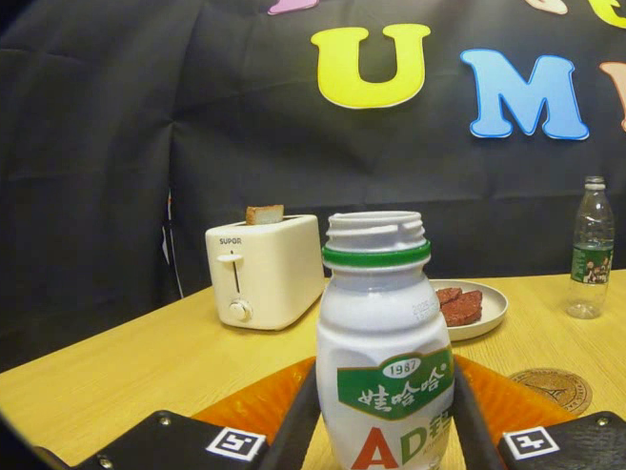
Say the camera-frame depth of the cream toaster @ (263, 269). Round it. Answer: 40 centimetres.
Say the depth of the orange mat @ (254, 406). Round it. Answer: 10 centimetres.
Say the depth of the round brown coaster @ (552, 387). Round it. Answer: 18 centimetres.
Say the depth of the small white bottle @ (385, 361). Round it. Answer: 9 centimetres.
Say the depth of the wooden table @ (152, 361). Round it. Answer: 34 centimetres.
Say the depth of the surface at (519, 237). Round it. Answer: 63 centimetres.
